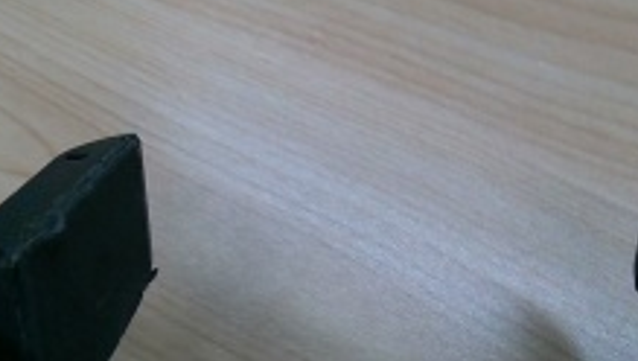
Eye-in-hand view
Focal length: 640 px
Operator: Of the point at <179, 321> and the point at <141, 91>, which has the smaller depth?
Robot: The point at <179, 321>
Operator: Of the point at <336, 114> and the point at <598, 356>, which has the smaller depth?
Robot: The point at <598, 356>
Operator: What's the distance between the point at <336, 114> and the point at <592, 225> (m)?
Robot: Approx. 0.057 m
